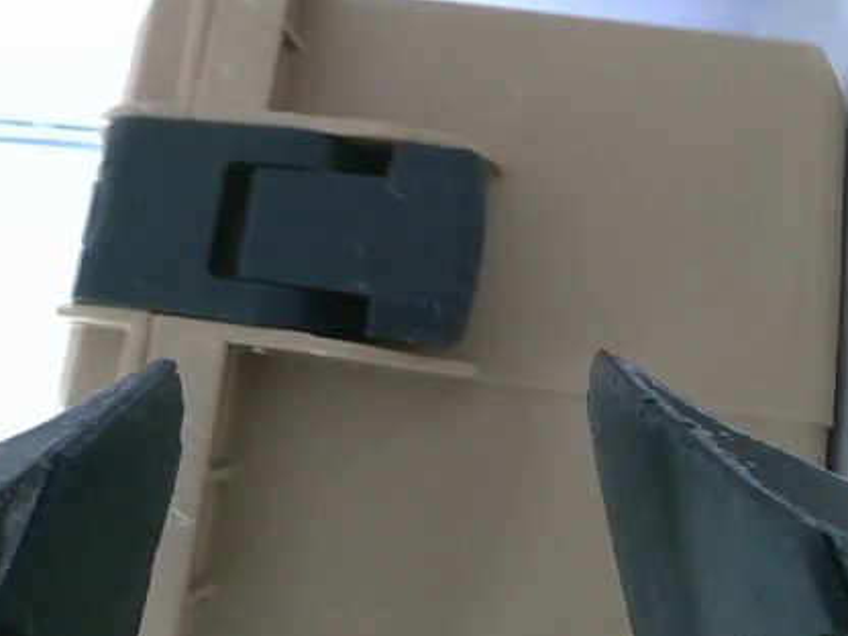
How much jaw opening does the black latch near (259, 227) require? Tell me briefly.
1.9 in
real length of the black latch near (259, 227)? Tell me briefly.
Looks like 3.8 in.
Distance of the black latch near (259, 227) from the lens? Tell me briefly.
Somewhere near 7.4 in.
